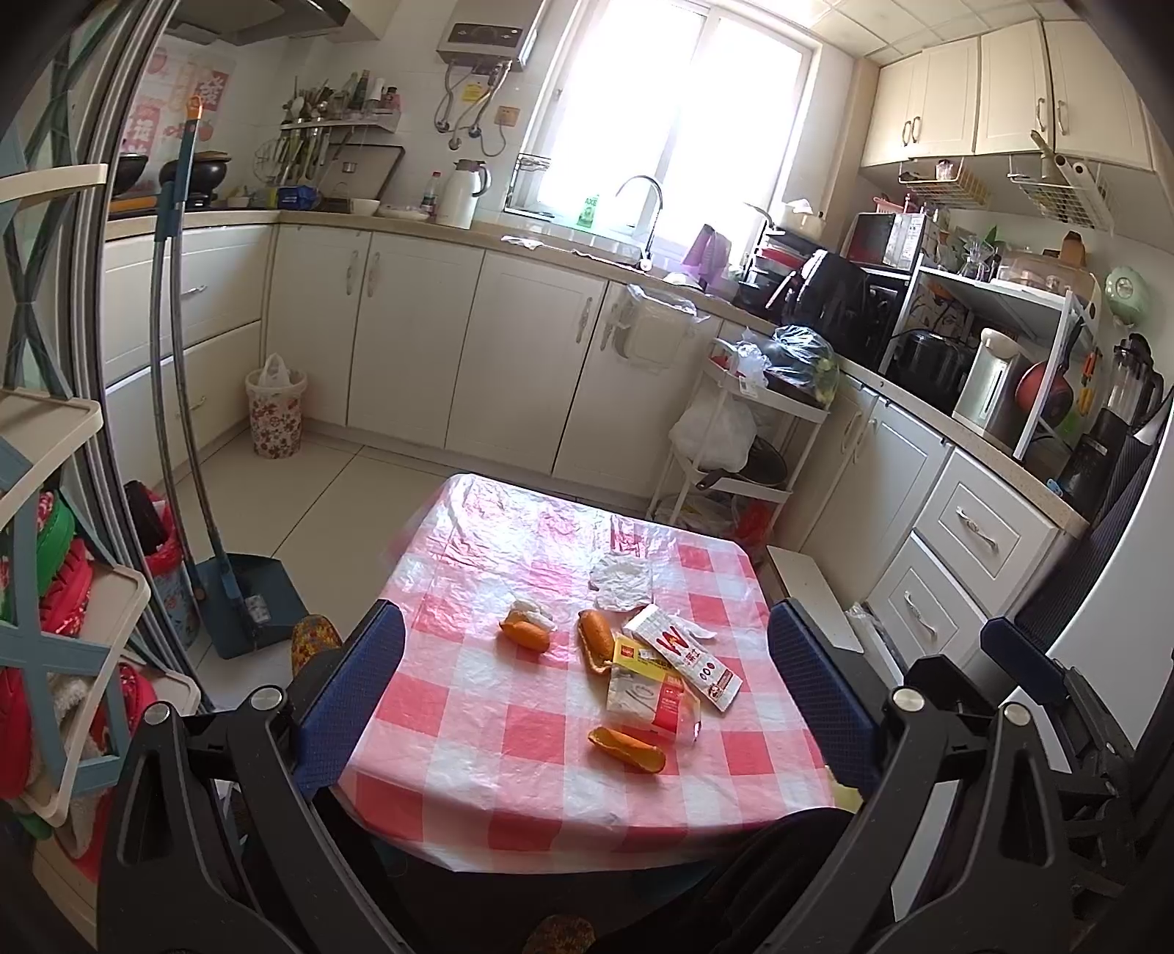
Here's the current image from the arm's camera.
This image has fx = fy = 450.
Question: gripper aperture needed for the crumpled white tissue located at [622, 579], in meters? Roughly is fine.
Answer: 0.08 meters

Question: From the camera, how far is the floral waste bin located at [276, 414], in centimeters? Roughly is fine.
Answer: 116 centimeters

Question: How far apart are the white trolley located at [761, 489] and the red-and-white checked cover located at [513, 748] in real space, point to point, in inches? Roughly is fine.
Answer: 44 inches

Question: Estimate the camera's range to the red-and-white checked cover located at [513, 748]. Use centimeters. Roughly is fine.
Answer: 33 centimeters

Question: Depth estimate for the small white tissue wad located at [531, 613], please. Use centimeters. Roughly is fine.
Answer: 46 centimeters

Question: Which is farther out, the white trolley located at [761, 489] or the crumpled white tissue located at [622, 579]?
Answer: the white trolley

